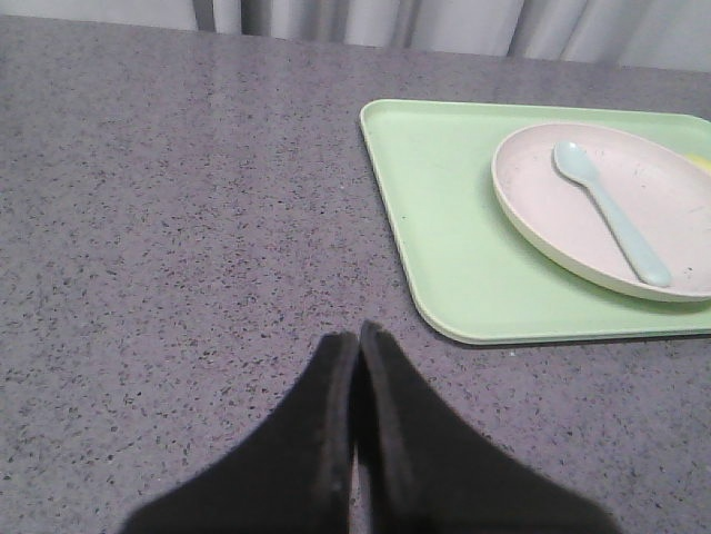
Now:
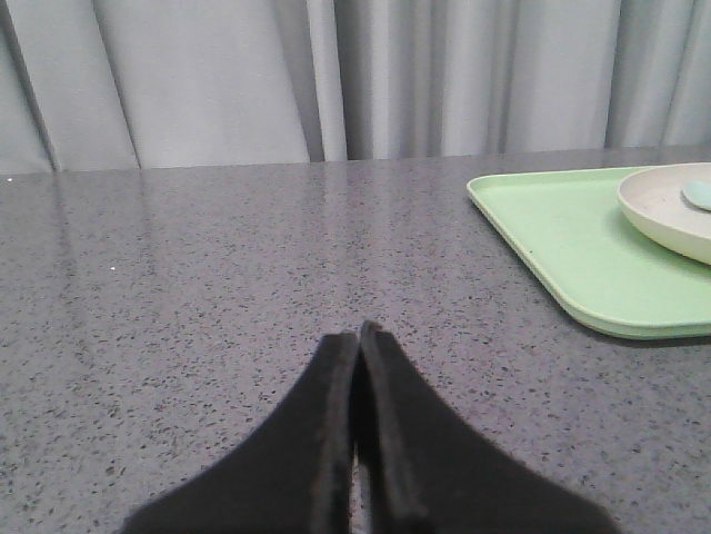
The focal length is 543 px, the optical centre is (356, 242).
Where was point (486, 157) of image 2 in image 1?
[389, 53]
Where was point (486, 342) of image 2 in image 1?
hidden
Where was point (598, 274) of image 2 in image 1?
[455, 253]
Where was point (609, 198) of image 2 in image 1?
[488, 146]
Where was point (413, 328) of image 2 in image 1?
[280, 314]
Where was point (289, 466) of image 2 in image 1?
on the gripper
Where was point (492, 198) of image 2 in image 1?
[382, 130]
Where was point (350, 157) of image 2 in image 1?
[244, 28]
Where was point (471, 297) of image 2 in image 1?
[339, 275]
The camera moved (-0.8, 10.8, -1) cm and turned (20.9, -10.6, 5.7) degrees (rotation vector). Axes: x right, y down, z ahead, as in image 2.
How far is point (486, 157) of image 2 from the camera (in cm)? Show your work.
Match in image 1: (389, 53)
Lens distortion: small
Corrected for the turn = (389, 53) rotated by (-20.9, 10.6, -5.7) degrees = (479, 249)
Disparity in y = 249 - 157 = 92 px
Pixels from centre = 249 - 242 = 7 px
Depth = (focal length * move down - pixels from centre * move ahead) / disparity = (543 * 10.8 - 7 * (-1)) / 92 = (5864.4 - (-7)) / 92 = 5871.4 / 92 = 63.8 cm
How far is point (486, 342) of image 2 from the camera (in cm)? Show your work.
Match in image 1: hidden, so can't triangulate
Depth by eye ≈ 28.0 cm
